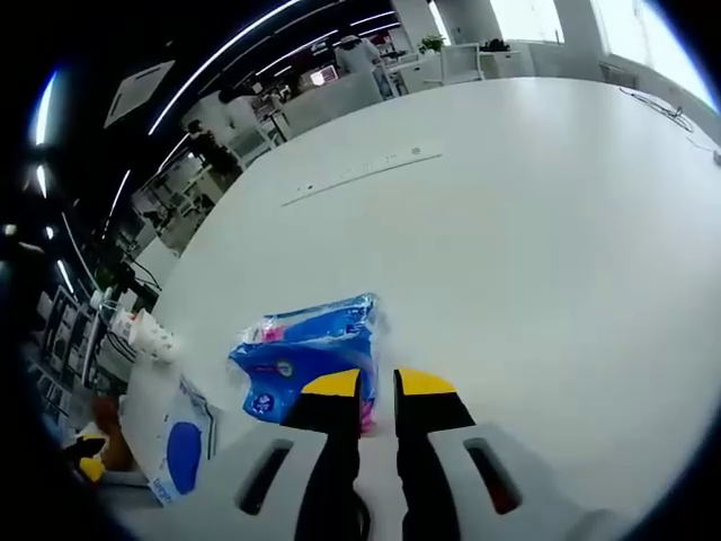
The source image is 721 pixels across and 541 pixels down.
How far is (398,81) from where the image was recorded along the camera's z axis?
7.577ft

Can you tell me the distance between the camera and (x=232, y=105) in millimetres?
2410

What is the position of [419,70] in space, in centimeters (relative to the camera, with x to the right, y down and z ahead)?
(57.8, -232.5, 212.1)

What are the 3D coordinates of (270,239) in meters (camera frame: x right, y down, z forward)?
(-0.158, -0.038, 0.350)

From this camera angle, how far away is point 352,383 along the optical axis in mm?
86

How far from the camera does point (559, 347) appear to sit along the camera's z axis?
0.380 feet

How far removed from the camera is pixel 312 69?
2.382 meters

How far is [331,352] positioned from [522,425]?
136 millimetres

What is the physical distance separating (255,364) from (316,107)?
42.00 inches

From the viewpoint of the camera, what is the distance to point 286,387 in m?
0.168

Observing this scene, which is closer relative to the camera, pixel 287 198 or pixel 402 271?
pixel 402 271

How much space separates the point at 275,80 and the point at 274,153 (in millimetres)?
3478

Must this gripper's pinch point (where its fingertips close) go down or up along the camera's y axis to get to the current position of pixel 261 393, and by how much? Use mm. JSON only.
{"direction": "down", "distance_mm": 59}

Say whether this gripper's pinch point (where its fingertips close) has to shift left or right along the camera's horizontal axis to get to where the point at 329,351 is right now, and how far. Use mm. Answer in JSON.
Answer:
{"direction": "left", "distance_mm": 40}

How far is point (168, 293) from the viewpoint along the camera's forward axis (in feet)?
1.434

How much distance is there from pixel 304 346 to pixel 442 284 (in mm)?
117

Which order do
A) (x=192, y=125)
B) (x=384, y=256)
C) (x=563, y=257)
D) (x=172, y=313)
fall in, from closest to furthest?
(x=563, y=257)
(x=384, y=256)
(x=172, y=313)
(x=192, y=125)

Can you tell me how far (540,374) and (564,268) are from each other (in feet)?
0.295

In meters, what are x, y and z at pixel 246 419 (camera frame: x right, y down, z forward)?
(-0.117, 0.146, 0.164)

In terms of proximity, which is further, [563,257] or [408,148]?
[408,148]

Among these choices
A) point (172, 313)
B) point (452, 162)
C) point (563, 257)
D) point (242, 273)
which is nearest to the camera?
point (563, 257)

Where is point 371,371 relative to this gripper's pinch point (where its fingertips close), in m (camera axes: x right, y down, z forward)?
(-0.012, 0.015, 0.016)

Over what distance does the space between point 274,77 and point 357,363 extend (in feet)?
14.450

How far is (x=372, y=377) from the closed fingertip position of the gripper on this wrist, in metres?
0.027

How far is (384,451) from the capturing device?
11.9 cm

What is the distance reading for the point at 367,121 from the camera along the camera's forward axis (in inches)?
23.94

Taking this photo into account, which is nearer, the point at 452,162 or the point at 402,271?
the point at 402,271
